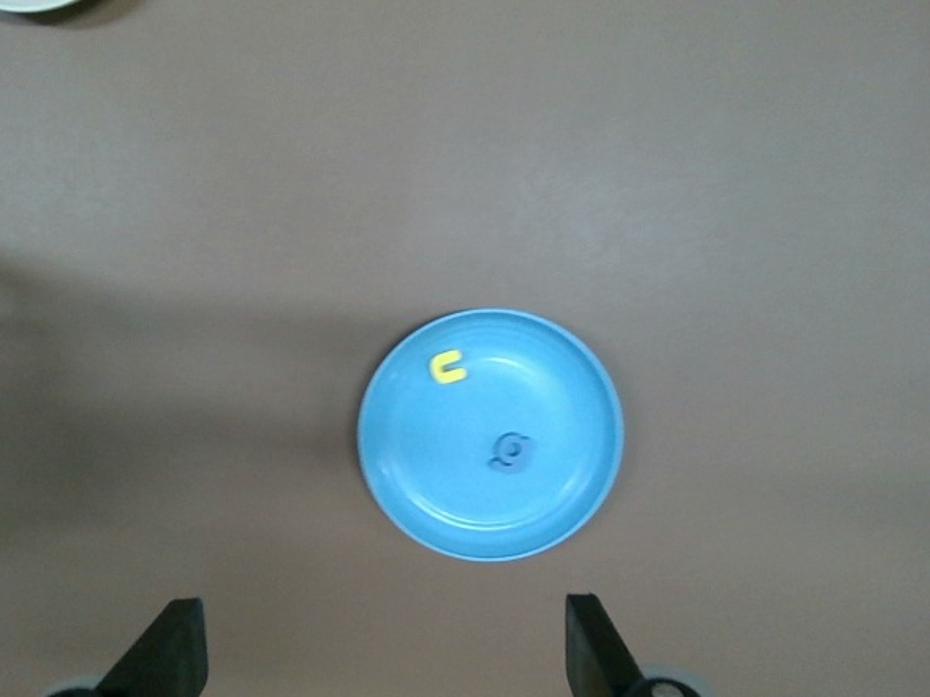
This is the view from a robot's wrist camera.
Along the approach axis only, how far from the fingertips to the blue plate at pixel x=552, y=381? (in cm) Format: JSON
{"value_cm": 30.9}
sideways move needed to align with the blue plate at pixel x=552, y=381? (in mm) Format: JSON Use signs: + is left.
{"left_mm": -110}
